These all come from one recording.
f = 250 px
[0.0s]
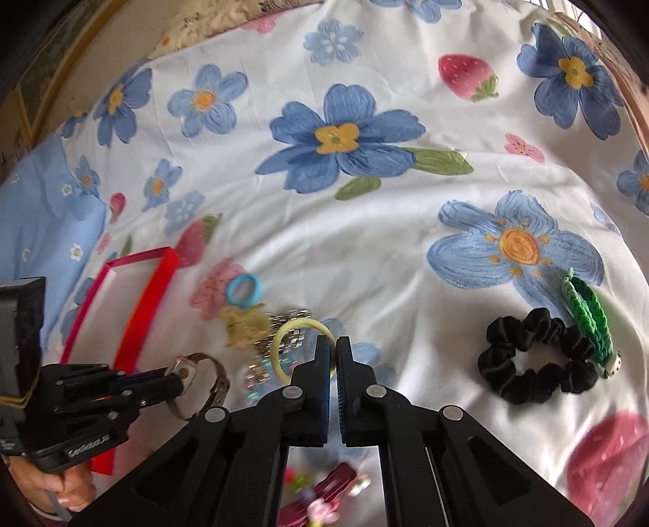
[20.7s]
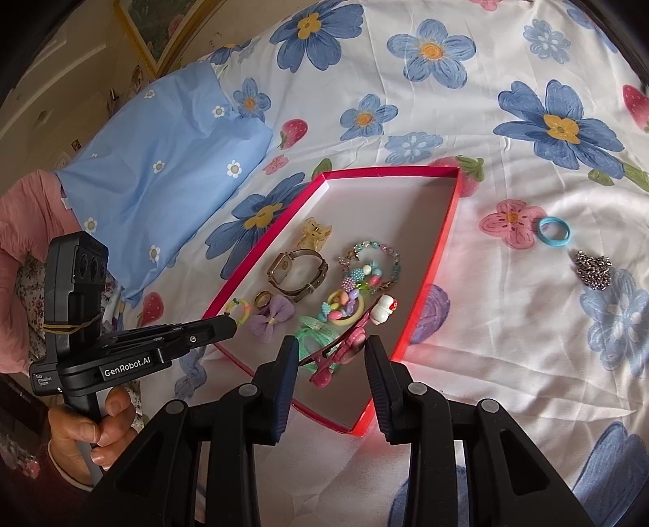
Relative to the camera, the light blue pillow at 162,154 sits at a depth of 57 centimeters.
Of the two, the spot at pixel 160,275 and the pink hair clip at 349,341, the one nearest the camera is the pink hair clip at 349,341.
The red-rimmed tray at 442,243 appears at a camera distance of 20 centimeters.
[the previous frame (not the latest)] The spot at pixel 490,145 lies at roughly 27 centimeters from the camera.
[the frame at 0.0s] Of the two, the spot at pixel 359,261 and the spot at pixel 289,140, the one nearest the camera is the spot at pixel 359,261.
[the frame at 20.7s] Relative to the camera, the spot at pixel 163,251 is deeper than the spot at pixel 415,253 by 30 centimeters.
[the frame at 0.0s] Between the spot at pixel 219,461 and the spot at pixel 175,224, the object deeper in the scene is the spot at pixel 175,224.
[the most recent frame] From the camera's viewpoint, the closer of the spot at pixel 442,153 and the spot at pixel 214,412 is the spot at pixel 214,412.
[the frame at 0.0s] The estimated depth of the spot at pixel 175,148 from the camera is 41 centimeters.
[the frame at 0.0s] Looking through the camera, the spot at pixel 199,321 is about 22 centimeters away.
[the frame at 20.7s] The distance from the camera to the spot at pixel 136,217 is 51 centimeters.
